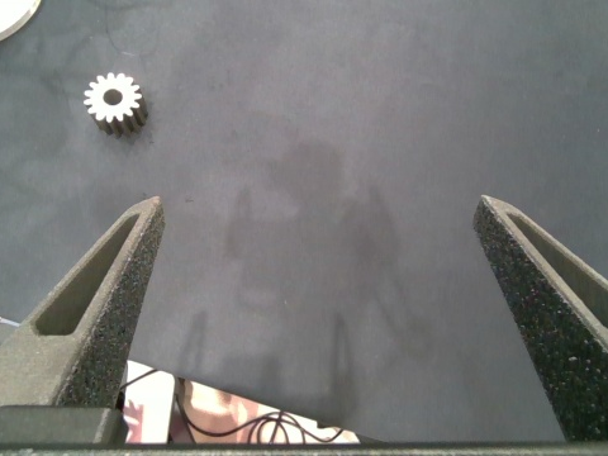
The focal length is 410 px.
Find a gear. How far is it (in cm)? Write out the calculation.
Pixel: (114, 101)
Endpoints: (103, 77), (128, 133)
Size in pixels = √((128 - 103)² + (133 - 77)²) = 61 px
Physical size ≈ 4.5 cm
Depth = focal length × physical size / size in pixels = 410 × 4.5 / 61 = 30.2 cm
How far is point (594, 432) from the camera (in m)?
0.076
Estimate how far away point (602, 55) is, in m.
0.394
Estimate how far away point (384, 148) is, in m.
0.348
